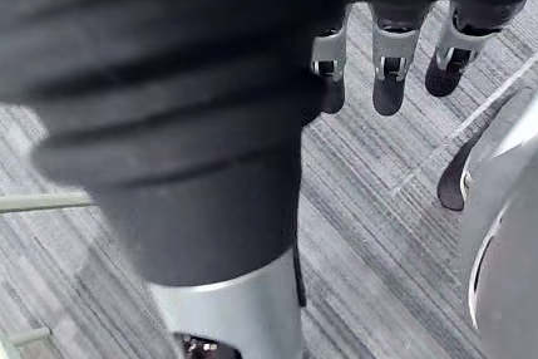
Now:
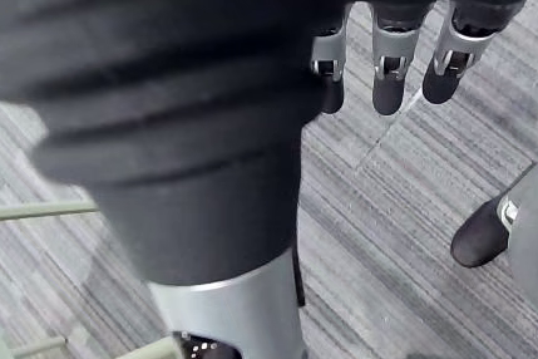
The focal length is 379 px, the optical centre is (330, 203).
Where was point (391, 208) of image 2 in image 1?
[426, 235]
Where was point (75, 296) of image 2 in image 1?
[66, 288]
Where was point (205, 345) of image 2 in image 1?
on the gripper
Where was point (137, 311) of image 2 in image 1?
[135, 310]
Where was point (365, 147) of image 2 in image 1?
[405, 168]
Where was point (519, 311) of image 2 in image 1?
out of view
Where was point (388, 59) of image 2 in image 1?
on the gripper
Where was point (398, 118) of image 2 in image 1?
[443, 143]
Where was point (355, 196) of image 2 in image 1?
[388, 217]
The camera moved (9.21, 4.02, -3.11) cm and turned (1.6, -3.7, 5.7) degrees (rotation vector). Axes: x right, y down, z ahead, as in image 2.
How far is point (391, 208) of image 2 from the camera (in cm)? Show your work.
Same point in image 1: (426, 235)
Lens distortion: small
With the camera's turn undone = (426, 235) rotated by (-1.6, 3.7, -5.7) degrees = (456, 235)
Disparity in x = 456 - 391 = 65 px
Pixels from centre = 456 - 330 = 126 px
Depth = (focal length * move right - pixels from centre * move ahead) / disparity = (379 * 9.21 - 126 * (-3.11)) / 65 = (3490.59 - (-391.86)) / 65 = 3882.45 / 65 = 59.7 cm
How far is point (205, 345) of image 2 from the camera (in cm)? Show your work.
Same point in image 1: it moves with the camera, so can't triangulate
Estimated depth ~ 6.2 cm
